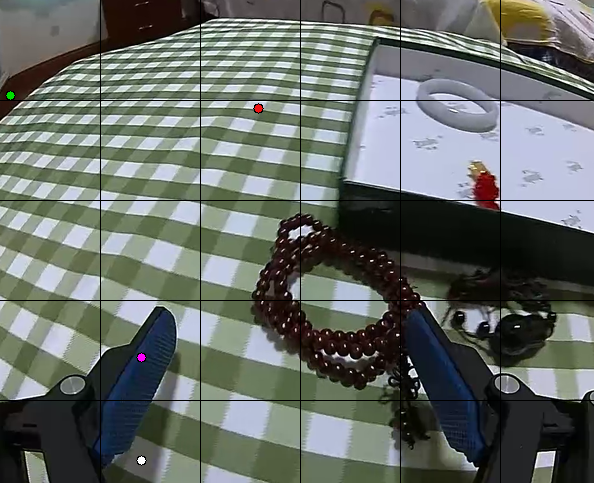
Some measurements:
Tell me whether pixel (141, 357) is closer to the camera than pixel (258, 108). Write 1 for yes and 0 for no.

1

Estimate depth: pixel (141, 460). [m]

About 0.099m

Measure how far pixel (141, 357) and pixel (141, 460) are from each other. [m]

About 0.048m

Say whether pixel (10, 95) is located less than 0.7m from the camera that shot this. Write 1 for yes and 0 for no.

0

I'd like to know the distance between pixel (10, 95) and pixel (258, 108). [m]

About 2.175m

